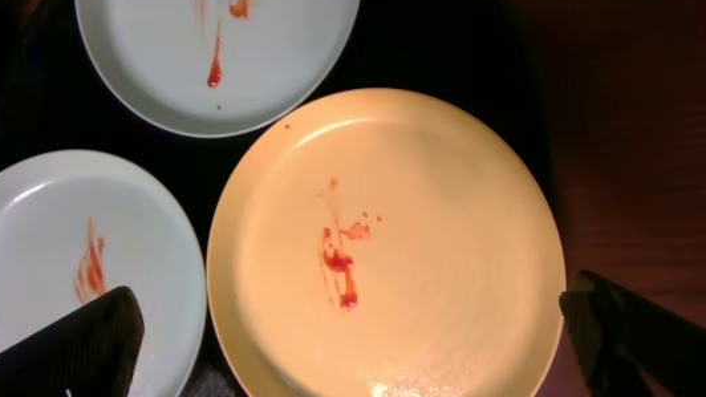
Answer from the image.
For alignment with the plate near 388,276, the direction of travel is right.
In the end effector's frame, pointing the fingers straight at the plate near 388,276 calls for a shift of 2.5 cm to the right and 8.5 cm down.
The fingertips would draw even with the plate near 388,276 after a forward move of 11.3 cm.
